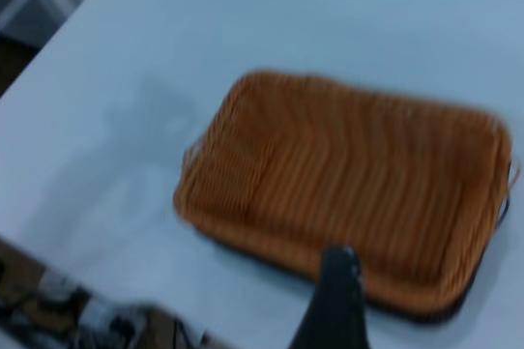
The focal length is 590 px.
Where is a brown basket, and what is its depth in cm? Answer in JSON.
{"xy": [352, 169], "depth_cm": 68.1}
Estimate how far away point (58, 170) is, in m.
0.831
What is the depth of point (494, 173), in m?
0.512
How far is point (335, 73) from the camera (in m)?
0.781
